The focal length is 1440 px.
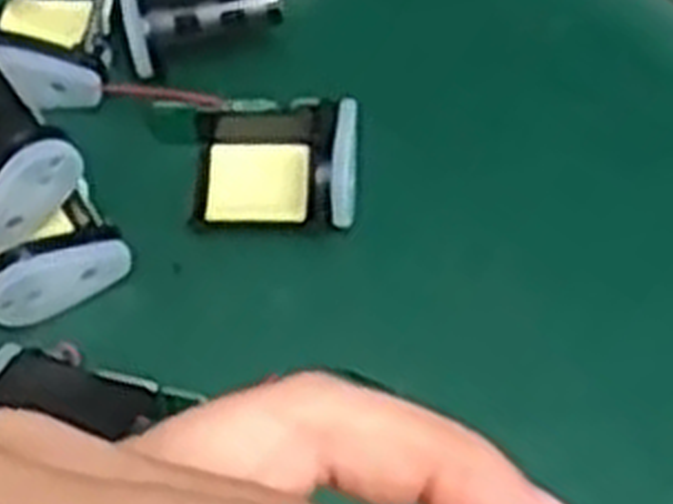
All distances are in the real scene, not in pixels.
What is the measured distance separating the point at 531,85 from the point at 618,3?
35 mm

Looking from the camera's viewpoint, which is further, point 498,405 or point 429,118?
point 429,118

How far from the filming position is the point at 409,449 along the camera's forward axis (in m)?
0.164

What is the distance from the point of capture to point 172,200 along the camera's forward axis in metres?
0.368

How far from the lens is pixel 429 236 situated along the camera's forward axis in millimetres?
363

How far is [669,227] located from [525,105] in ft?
0.166

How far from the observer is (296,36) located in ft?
1.309

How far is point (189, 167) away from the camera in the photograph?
1.224ft

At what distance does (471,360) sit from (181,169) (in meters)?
0.091

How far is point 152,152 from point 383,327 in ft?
0.257

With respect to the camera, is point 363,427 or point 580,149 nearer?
point 363,427

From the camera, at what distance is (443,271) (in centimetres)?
35.8

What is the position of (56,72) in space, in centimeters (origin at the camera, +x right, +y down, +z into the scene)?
(-7.2, -4.6, 37.8)

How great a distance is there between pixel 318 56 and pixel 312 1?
0.018 metres

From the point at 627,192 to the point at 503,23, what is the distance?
0.060 meters

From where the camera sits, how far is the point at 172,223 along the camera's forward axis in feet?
1.198

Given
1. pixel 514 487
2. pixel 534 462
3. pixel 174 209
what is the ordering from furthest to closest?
pixel 174 209
pixel 534 462
pixel 514 487

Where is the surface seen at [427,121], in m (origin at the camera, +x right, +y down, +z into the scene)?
(0.024, -0.034, 0.379)

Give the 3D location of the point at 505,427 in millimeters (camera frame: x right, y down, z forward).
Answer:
(40, 41, 337)

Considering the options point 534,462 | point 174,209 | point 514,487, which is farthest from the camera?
point 174,209

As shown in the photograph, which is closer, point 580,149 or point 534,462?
point 534,462

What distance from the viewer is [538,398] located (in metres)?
0.341

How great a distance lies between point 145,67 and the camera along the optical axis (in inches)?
14.99
